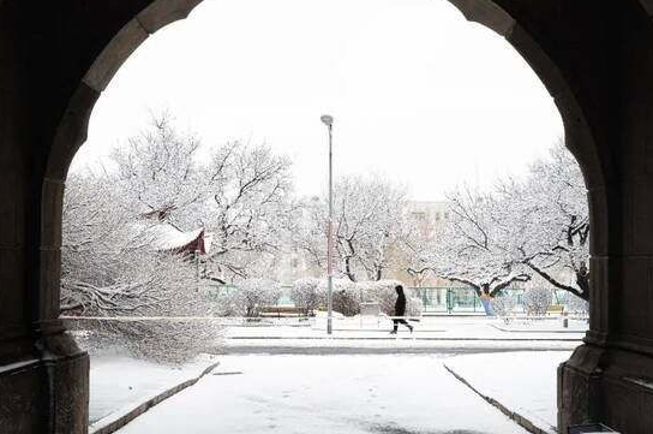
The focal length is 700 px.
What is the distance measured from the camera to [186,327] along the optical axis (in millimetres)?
15081

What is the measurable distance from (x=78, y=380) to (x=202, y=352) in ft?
32.4

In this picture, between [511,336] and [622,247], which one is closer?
[622,247]

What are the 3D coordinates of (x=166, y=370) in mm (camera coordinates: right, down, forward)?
(-3143, 3014, 13749)

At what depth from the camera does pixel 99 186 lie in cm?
1793

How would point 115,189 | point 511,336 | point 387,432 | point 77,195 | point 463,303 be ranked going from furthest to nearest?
point 463,303 → point 511,336 → point 115,189 → point 77,195 → point 387,432

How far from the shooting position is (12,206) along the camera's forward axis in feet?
22.1

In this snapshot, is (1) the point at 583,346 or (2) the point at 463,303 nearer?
(1) the point at 583,346

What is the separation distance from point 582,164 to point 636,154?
2.25ft

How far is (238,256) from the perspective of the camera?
41707 millimetres

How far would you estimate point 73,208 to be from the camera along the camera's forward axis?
14.6m

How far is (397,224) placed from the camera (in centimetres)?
5567

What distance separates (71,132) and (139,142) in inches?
1452

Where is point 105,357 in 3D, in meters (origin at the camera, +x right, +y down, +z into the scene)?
(-4.60, 2.92, 14.55)

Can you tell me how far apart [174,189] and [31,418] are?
33.9 meters

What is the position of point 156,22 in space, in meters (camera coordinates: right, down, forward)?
(-1.85, -2.11, 7.68)

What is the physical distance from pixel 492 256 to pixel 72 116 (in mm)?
30736

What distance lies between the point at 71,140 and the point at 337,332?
64.9 feet

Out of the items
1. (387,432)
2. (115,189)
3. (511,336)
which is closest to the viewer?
(387,432)

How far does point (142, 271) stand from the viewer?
593 inches

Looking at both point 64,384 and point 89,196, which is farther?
point 89,196

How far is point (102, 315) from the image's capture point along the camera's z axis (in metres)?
14.5

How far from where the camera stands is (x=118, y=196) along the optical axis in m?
17.9
